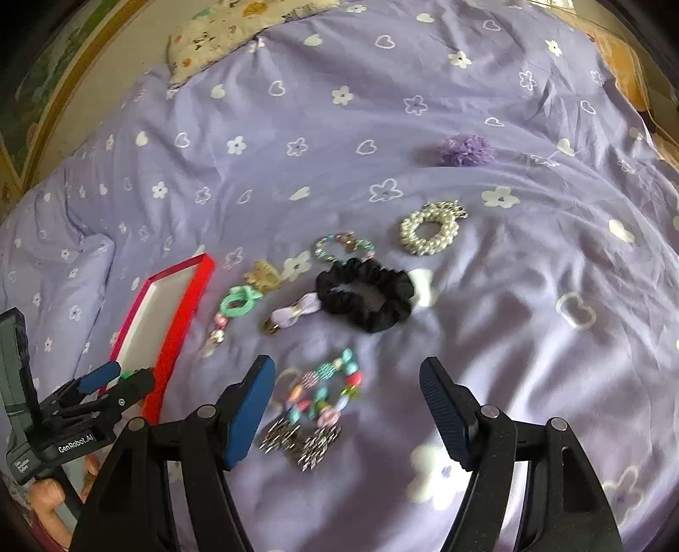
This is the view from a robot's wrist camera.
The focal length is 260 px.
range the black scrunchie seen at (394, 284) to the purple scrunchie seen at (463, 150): 8.7 in
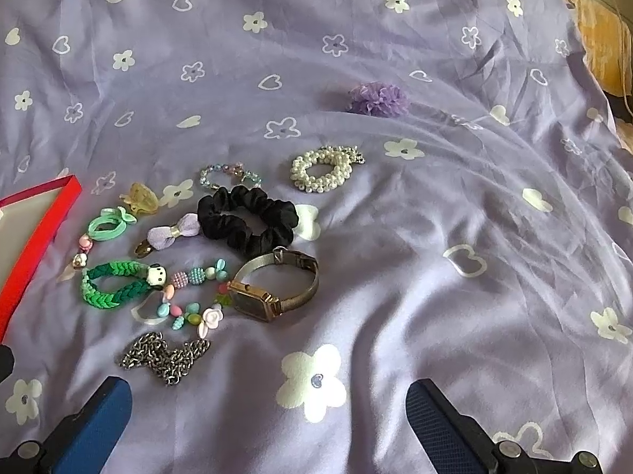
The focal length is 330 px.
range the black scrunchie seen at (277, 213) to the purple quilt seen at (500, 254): 7.2 in
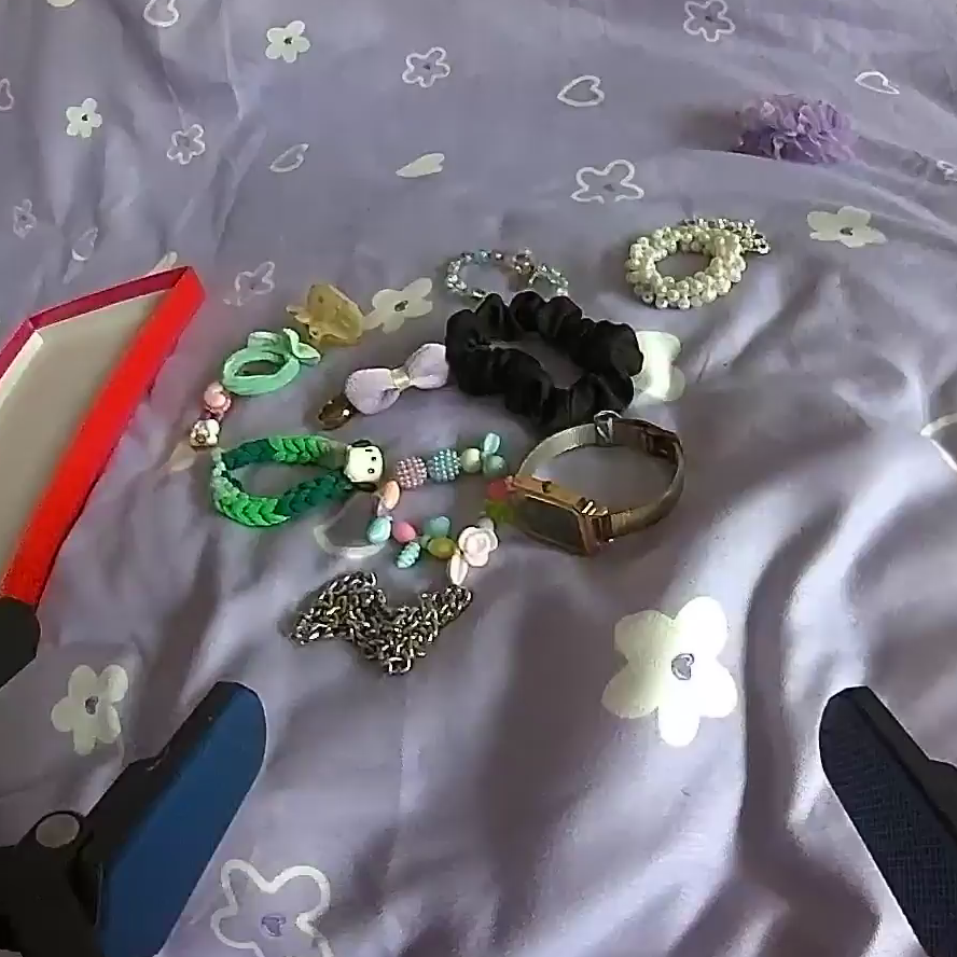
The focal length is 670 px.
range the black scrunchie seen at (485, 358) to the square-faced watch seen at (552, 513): 3.5 in
